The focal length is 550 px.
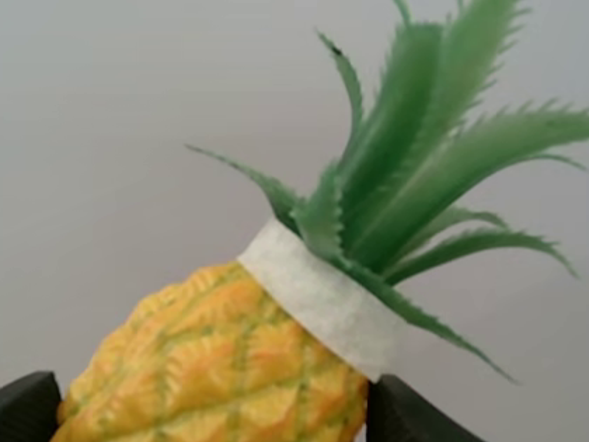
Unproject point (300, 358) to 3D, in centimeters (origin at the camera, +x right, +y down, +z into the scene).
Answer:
(0.1, 2.5, 9.6)

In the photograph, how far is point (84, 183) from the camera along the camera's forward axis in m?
0.280

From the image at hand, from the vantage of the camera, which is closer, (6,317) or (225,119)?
(225,119)

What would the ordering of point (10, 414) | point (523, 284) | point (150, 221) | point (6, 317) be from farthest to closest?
point (6, 317)
point (150, 221)
point (523, 284)
point (10, 414)

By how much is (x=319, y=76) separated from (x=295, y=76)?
10mm

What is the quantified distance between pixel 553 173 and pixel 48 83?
23.5 centimetres

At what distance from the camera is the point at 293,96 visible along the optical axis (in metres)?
0.242

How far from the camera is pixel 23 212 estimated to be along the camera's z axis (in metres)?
0.295

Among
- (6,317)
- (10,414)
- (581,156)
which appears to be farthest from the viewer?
(6,317)

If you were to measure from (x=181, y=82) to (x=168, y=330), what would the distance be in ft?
0.579

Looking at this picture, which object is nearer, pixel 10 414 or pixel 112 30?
pixel 10 414

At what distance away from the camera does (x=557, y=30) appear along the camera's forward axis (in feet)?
0.700

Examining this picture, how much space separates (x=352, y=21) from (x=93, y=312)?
0.215m

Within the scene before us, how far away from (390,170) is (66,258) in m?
0.254

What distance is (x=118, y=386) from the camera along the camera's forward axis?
0.092 meters

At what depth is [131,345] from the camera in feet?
0.322

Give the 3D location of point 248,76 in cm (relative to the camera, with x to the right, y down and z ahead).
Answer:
(-2.0, -6.4, 24.3)

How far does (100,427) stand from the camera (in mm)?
90

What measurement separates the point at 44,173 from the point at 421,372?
8.87 inches

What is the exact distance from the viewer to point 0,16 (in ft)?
0.835

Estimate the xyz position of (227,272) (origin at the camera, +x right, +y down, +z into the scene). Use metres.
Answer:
(-0.013, 0.010, 0.106)

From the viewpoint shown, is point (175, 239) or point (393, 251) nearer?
point (393, 251)

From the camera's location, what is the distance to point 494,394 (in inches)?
11.13
